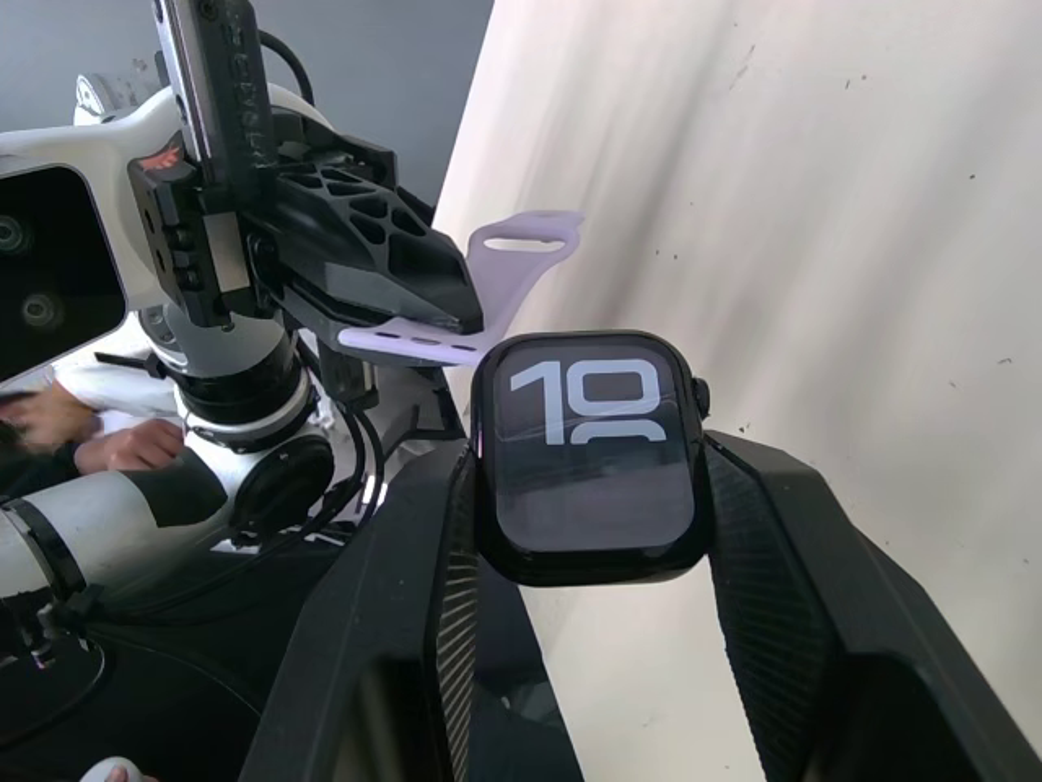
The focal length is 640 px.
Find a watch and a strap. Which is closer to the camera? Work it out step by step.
Watch: at (591, 447), depth: about 9.5 cm
Strap: at (489, 294), depth: about 12.8 cm
Compare the depths: 9.5 < 12.8
Closer: watch
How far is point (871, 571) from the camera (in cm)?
6.3
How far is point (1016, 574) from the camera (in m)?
0.106
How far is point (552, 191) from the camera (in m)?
0.367
